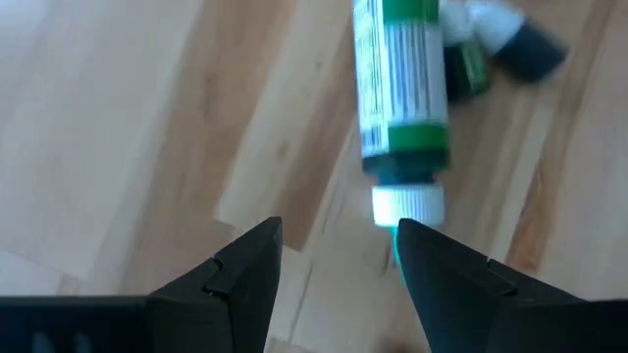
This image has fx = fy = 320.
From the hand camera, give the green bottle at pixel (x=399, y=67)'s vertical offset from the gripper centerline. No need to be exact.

Up by 5cm

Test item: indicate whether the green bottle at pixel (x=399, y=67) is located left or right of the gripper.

Right

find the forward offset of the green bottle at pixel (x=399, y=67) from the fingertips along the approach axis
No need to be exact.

About 3cm

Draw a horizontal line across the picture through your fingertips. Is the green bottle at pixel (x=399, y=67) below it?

No

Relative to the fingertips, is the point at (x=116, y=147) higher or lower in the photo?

Higher

